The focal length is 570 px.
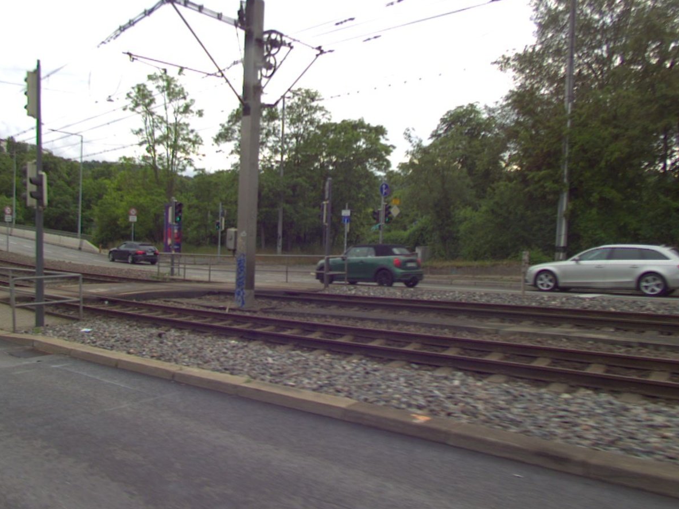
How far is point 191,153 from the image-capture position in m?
49.8

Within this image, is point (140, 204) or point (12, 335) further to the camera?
point (140, 204)

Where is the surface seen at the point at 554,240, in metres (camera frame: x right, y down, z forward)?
(8.69, -0.57, 24.19)

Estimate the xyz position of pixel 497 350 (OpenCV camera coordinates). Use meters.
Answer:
(2.22, 1.32, 8.35)

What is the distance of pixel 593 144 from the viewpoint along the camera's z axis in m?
22.0

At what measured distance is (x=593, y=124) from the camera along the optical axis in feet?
73.2

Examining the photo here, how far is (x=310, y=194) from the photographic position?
183ft

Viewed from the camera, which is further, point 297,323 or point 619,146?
point 619,146

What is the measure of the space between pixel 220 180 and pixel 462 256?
32400mm

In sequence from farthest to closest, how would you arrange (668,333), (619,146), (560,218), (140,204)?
(140,204)
(560,218)
(619,146)
(668,333)

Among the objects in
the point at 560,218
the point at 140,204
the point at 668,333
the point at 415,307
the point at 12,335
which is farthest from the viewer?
the point at 140,204

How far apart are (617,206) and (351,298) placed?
14.4 m

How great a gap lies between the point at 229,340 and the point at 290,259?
9.47m

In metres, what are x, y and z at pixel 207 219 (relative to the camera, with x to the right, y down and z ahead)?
(-12.71, -3.25, 54.01)

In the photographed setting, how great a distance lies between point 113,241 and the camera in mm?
50449

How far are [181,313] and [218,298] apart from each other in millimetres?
2938

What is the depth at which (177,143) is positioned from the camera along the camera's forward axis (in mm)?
47698

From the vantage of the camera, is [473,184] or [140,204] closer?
[473,184]

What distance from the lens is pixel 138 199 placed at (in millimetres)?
47531

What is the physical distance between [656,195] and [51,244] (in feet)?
172

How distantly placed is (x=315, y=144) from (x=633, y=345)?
140ft

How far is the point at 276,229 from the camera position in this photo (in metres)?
53.9

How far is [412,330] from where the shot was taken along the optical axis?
1028 cm
